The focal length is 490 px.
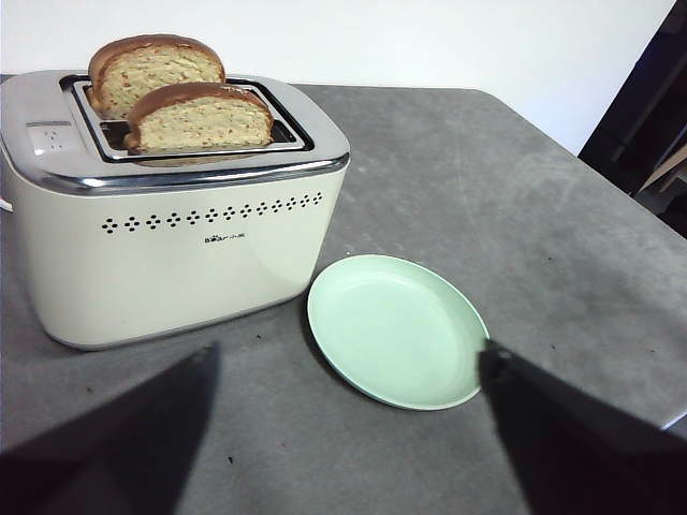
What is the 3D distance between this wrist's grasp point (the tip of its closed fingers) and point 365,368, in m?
0.35

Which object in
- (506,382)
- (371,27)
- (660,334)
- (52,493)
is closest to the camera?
(52,493)

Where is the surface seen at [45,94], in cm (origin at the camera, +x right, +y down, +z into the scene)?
(-22.3, -11.9, 35.7)

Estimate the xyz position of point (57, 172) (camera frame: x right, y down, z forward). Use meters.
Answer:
(-0.179, -0.053, 0.299)

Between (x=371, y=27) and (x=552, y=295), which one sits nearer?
(x=552, y=295)

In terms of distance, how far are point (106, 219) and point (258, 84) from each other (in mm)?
204

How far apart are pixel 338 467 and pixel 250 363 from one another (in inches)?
4.74

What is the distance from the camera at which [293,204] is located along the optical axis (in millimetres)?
391

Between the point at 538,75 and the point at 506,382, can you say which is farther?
the point at 538,75

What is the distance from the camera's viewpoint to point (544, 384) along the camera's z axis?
0.10 m

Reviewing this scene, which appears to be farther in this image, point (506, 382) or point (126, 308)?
point (126, 308)

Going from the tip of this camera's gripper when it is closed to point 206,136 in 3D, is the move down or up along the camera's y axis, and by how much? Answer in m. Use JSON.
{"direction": "up", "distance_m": 0.112}

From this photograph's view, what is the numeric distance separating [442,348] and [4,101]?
43.3cm

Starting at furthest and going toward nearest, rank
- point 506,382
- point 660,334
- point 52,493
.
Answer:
1. point 660,334
2. point 506,382
3. point 52,493

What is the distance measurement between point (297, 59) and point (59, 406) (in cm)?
74.4

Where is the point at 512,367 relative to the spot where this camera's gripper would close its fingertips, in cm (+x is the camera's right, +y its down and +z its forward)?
(3.7, -0.2, -2.1)

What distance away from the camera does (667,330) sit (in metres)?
0.66

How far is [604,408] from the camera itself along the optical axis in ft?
0.31

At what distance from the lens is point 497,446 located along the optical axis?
44.9 centimetres

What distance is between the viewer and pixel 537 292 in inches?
25.39

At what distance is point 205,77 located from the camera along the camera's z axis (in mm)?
399

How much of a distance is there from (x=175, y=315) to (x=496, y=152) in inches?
29.09

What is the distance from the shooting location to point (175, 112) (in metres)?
0.32

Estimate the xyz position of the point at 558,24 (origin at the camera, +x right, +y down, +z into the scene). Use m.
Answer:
(0.512, -0.580, 1.211)

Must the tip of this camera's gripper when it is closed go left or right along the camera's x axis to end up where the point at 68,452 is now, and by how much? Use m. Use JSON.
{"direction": "left", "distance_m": 0.045}

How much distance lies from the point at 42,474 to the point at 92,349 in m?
0.39

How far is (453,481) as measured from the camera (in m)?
0.41
